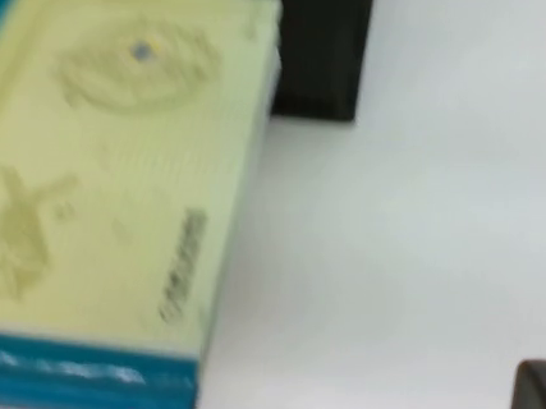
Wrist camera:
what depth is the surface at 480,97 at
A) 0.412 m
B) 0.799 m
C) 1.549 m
A
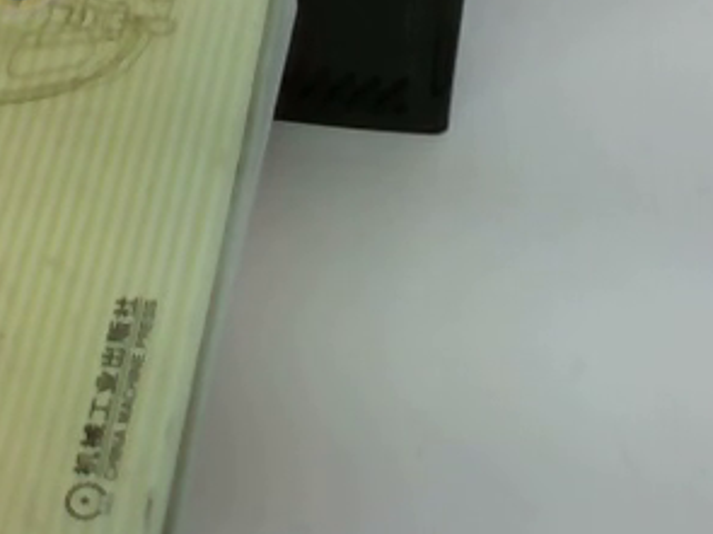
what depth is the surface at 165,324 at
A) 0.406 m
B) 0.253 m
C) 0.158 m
B
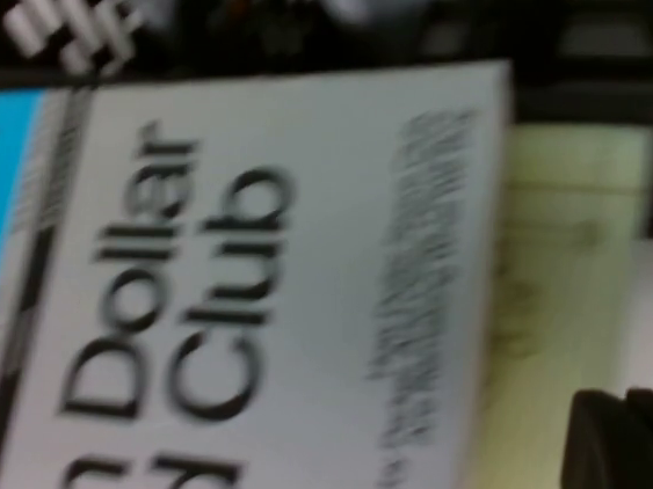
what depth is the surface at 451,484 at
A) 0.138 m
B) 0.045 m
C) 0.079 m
A
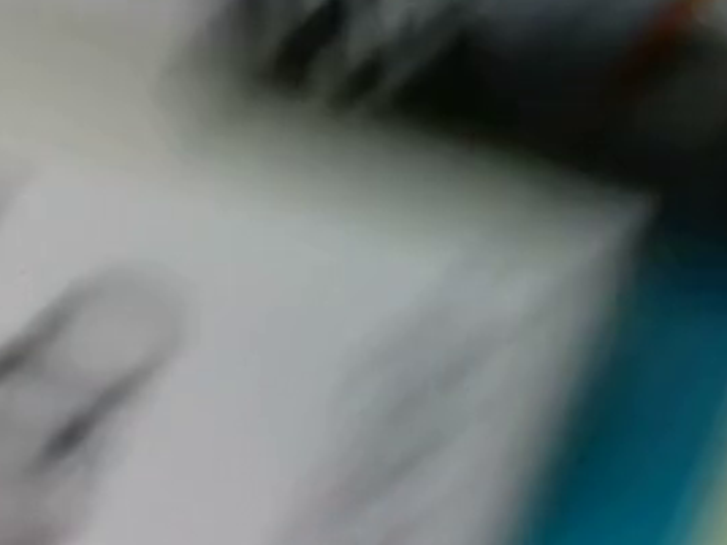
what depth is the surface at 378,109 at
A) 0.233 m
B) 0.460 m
A
